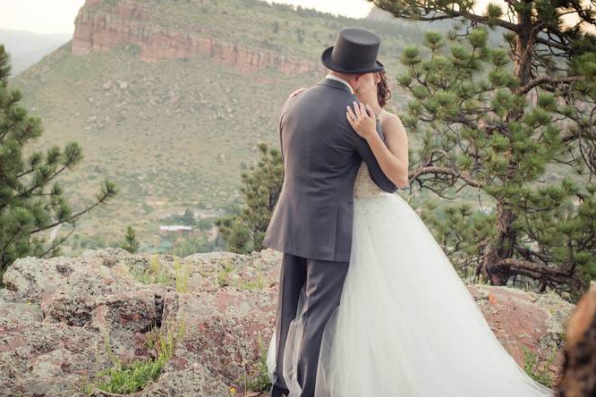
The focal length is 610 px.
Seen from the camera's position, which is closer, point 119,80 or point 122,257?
point 122,257

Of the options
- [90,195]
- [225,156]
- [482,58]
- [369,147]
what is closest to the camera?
[369,147]

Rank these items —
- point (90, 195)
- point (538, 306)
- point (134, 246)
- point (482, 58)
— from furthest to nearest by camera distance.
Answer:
point (90, 195)
point (134, 246)
point (482, 58)
point (538, 306)

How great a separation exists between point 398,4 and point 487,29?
4.61 feet

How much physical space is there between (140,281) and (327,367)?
107 inches

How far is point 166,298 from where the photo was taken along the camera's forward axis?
3930 millimetres

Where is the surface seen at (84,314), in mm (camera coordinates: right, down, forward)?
(-1368, 742, 3836)

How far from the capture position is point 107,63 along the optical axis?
69881 millimetres

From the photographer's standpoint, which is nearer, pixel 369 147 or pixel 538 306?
pixel 369 147

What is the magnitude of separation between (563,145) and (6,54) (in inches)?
421

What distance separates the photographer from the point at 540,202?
838 centimetres

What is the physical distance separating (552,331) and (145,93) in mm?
61846

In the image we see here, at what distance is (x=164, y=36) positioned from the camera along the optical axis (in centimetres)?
6878

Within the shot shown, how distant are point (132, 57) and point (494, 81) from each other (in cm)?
6802

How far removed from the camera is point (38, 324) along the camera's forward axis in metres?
3.51

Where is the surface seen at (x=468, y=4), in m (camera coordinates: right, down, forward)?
(2.45, -2.81, 9.15)

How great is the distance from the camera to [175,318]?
12.7ft

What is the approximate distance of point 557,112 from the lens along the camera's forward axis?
26.8 feet

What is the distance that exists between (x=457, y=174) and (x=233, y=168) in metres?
41.2

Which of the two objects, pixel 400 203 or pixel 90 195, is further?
pixel 90 195

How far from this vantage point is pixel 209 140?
5400 cm

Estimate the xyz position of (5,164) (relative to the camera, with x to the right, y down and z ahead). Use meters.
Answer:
(-6.18, -0.71, 12.66)

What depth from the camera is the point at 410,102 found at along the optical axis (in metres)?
8.98
